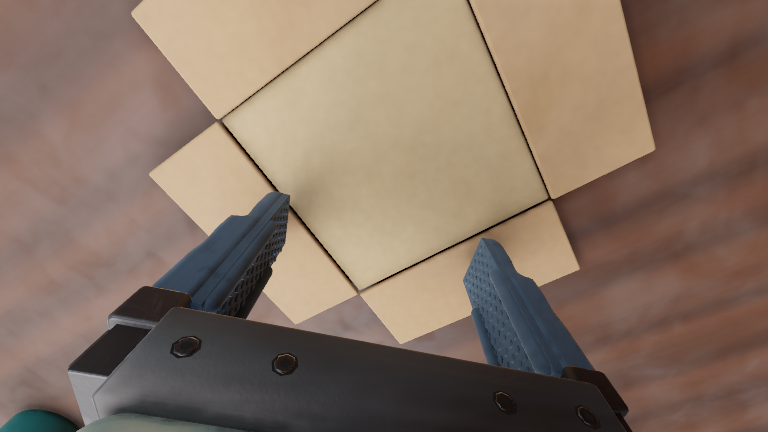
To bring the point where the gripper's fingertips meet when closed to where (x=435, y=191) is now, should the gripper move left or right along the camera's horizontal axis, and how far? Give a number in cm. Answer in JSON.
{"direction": "right", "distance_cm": 2.8}

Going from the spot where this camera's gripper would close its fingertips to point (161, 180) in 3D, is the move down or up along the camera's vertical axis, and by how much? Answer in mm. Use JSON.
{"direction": "up", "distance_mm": 30}

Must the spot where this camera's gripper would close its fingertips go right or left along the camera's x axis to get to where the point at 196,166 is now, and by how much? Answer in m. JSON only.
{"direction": "left", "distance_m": 0.093}

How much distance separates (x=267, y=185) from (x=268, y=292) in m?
0.070

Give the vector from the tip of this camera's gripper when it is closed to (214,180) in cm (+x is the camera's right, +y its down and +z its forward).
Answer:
(-8.6, -3.0, 0.1)

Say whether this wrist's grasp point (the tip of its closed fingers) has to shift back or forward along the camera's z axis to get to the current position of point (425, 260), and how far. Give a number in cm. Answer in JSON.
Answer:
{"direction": "forward", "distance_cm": 2.6}

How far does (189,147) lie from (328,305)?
0.115m

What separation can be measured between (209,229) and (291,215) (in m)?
0.048

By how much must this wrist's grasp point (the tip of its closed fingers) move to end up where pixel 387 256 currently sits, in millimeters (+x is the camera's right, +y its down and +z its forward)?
(3, 11, 22)

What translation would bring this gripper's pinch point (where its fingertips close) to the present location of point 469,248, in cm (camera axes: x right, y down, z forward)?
(4.9, 0.6, 1.5)

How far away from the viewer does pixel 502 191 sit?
156mm

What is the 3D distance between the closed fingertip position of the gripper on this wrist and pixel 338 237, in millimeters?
30

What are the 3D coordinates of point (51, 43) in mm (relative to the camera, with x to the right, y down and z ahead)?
(-148, -77, 134)

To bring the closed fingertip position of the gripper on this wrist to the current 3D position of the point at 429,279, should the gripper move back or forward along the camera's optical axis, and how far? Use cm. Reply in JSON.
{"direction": "forward", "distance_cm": 2.5}

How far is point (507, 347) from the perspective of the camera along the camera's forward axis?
0.108 metres

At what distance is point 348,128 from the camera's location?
14.4 cm

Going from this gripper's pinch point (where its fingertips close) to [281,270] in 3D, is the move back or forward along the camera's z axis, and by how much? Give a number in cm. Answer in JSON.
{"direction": "forward", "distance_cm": 2.4}

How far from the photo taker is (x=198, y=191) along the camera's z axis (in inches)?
6.18

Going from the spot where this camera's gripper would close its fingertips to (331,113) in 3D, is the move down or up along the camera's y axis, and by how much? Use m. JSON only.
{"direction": "up", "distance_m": 0.060}

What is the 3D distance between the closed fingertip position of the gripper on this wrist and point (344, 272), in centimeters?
4.5
